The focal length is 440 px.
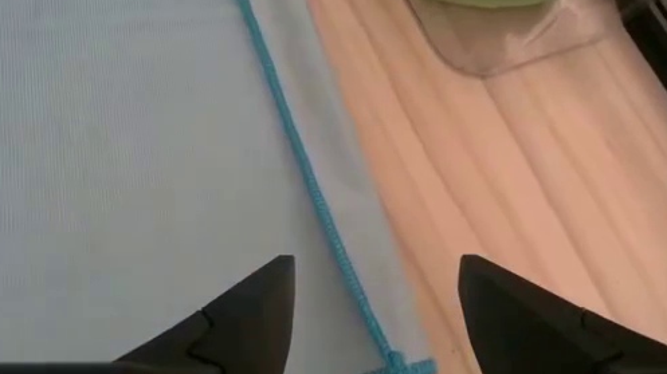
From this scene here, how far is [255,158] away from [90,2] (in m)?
0.116

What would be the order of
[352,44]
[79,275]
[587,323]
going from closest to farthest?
[587,323], [79,275], [352,44]

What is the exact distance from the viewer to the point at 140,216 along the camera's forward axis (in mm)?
193

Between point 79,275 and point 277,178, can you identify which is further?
point 277,178

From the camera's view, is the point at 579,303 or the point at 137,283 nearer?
the point at 137,283

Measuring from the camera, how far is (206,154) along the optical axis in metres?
0.209

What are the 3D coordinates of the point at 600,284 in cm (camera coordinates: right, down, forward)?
(14.6, 5.4, 23.3)

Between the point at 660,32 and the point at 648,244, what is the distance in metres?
0.149

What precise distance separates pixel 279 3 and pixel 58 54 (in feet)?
0.376

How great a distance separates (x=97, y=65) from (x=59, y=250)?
90mm

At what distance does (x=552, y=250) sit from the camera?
0.233m

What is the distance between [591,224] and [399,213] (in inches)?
4.59

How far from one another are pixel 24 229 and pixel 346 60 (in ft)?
0.569

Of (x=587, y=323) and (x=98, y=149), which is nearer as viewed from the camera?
(x=587, y=323)

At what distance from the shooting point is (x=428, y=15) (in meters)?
0.267

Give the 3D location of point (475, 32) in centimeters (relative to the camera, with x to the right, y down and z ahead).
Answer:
(8.9, -9.6, 27.1)

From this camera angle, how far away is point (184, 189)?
0.661ft

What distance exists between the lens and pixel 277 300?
85mm

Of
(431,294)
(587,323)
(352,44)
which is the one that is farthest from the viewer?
(352,44)

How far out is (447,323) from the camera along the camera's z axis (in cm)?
20.7

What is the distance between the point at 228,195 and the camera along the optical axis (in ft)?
0.674

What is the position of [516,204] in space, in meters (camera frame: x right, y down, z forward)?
(0.101, 0.010, 0.238)

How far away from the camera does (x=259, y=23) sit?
0.240 metres
